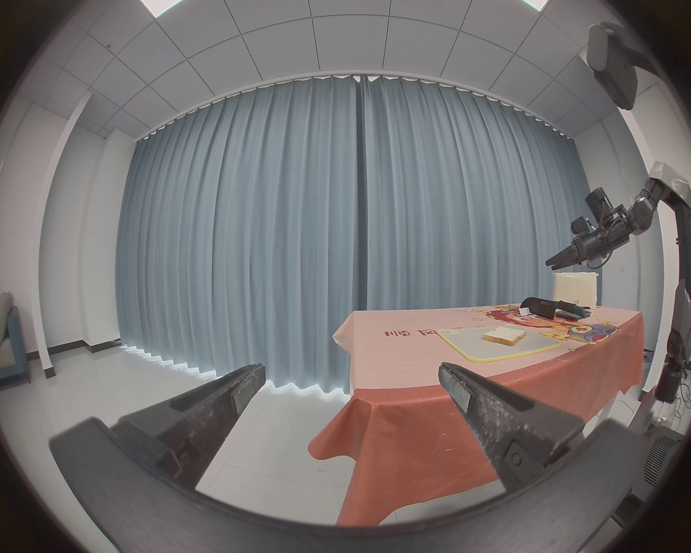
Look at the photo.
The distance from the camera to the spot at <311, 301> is 119.1 centimetres.
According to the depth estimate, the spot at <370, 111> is 114.1 centimetres from the camera.
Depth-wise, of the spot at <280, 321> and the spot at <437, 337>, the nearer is the spot at <437, 337>.
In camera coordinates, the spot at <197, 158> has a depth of 119.8 centimetres.
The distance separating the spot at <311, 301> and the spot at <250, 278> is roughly 45.2 centimetres.
